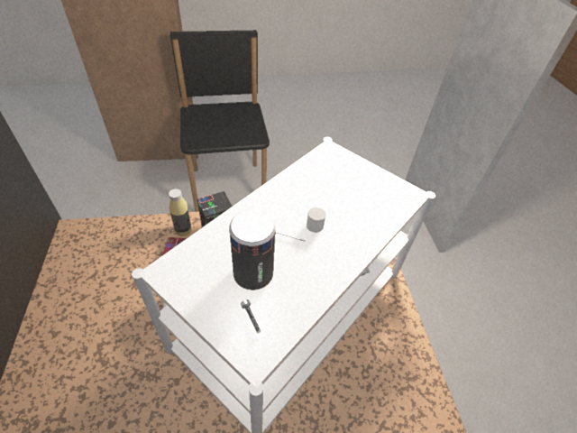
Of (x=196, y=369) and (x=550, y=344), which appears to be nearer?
(x=196, y=369)

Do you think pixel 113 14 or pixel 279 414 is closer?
pixel 279 414

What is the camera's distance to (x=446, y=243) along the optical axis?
2.007 metres

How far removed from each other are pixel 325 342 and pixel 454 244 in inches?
60.64

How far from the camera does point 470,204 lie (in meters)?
1.792

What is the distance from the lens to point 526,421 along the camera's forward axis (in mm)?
1509

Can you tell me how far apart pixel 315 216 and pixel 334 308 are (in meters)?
0.199

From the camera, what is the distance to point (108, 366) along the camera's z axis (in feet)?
2.595

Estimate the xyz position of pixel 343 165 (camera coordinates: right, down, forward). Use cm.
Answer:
(12.1, -11.1, 82.3)

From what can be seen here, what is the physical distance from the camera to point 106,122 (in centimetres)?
221.4

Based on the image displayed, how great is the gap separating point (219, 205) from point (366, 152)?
1883mm

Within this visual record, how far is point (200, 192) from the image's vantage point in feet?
7.490

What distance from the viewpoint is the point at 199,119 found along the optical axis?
2001mm

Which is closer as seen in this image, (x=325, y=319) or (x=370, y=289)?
(x=325, y=319)

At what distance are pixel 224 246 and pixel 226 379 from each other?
0.223 metres

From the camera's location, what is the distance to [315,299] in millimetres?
594

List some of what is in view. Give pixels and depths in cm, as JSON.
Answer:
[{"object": "cylinder", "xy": [315, 219], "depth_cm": 66.4}, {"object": "bolt", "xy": [246, 307], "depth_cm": 56.7}, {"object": "can", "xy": [252, 249], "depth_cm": 51.7}, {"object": "bottle", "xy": [179, 213], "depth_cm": 97.1}]

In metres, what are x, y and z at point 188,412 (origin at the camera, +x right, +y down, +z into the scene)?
(-0.195, 0.384, 0.741)
